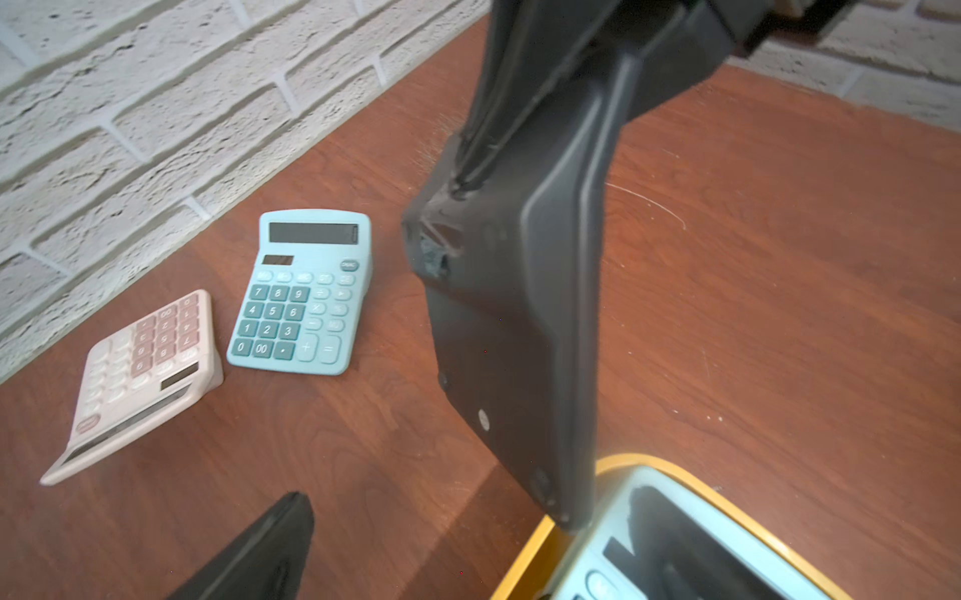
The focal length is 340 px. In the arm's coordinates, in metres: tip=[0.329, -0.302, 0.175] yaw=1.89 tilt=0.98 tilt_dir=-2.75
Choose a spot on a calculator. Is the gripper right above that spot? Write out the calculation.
Calculator: pixel (295, 330)
Going straight down, the gripper lands at: (497, 504)
Gap right in the picture ~ -0.175 m
Gap up in the picture ~ 0.130 m
Picture right, in the arm's axes = (cos(yaw), sin(yaw)) = (cos(1.89), sin(1.89)) = (-0.314, 0.949)
Picture up, in the arm's axes = (-sin(yaw), cos(yaw)) = (-0.949, -0.314)
Move = gap right * picture right + gap up * picture up = -0.175 * (-0.314, 0.949) + 0.130 * (-0.949, -0.314) = (-0.068, -0.207) m
New position = tip + move = (0.329, -0.302) + (-0.068, -0.207) = (0.261, -0.509) m
Distance to move = sqrt((-0.068)**2 + (-0.207)**2) = 0.218 m
Lined up (within 0.02 m)? 0.218 >= 0.02, so no
